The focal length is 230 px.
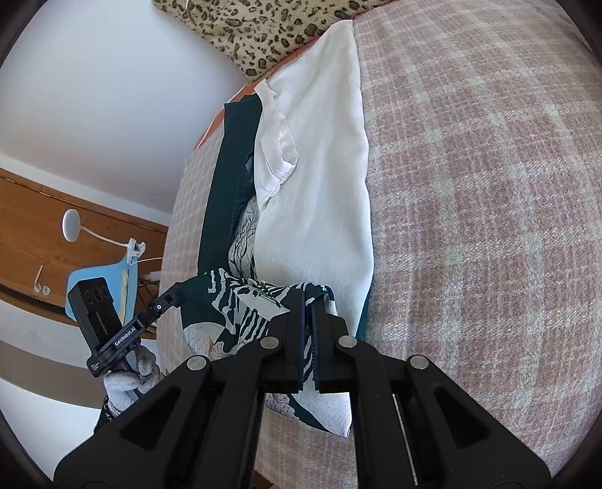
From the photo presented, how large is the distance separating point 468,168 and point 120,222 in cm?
172.4

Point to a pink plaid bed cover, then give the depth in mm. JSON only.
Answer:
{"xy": [470, 225], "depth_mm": 103}

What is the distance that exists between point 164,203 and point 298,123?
4.746 feet

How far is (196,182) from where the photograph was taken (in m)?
0.483

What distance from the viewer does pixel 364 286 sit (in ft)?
0.444

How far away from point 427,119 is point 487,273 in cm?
11.1

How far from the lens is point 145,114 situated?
56.9cm

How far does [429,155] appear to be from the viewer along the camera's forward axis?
0.127 metres

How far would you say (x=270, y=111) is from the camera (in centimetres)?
24.3

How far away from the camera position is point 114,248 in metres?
1.069

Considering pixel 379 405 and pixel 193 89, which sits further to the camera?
pixel 193 89

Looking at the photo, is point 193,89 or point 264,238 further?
point 193,89

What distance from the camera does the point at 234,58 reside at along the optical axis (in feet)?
1.146

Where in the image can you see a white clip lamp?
(71, 225)

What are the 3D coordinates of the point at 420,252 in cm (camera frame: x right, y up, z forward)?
(6.9, -0.6, 12.3)

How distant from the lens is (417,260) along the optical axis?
4.85 inches

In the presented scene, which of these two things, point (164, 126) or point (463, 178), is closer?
point (463, 178)

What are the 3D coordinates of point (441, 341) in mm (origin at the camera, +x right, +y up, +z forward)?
(76, -54, 101)

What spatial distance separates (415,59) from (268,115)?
0.177 meters

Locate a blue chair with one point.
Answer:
[85,274]
